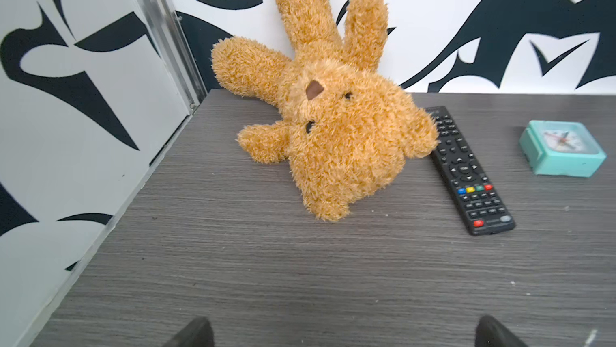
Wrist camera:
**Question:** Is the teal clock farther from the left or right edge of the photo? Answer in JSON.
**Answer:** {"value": "left"}

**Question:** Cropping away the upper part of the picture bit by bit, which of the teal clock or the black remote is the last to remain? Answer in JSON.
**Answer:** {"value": "the black remote"}

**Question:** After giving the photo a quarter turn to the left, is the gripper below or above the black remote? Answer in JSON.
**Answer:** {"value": "below"}

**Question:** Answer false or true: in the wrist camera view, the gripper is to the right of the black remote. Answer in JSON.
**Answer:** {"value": "false"}

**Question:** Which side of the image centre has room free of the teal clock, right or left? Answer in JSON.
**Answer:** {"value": "left"}

